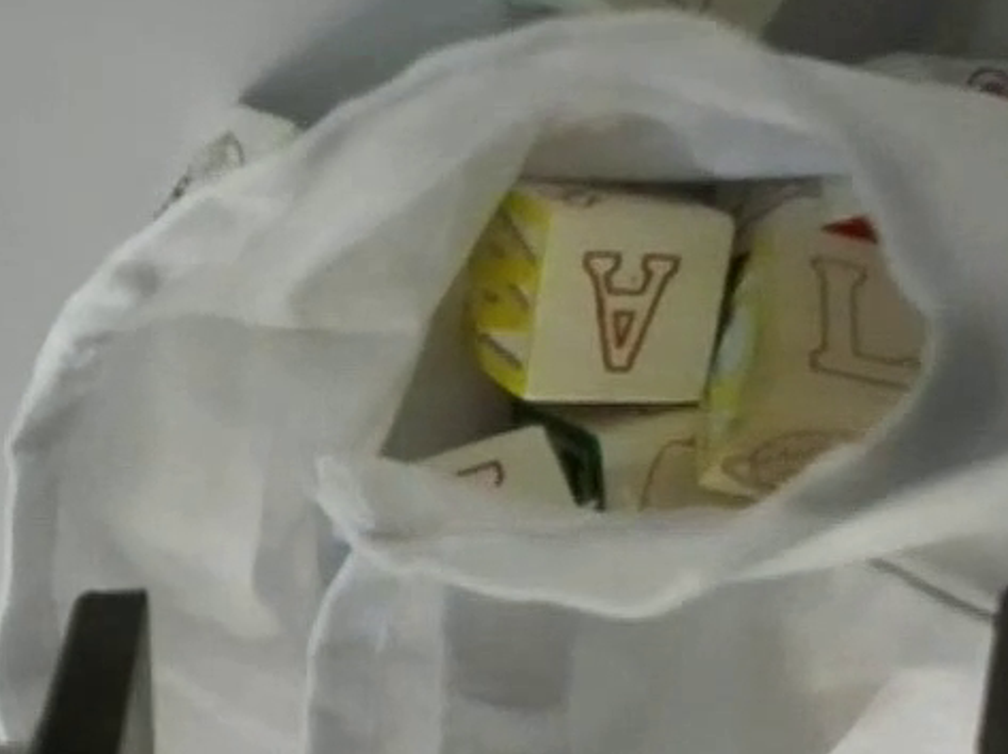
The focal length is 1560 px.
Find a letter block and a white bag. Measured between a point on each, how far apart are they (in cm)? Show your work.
Letter block: at (599, 263), depth ≈ 23.4 cm
White bag: at (504, 695), depth ≈ 21.5 cm
Offset in the image plane ≈ 6.4 cm
Depth offset = 23.4 − 21.5 = 1.9 cm
Distance = √(offset in the image plane² + depth offset²) = √(6.4² + 1.9²) = 6.7 cm
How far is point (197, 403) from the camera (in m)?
0.22
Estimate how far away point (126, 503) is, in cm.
23.0
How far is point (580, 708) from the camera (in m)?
0.22
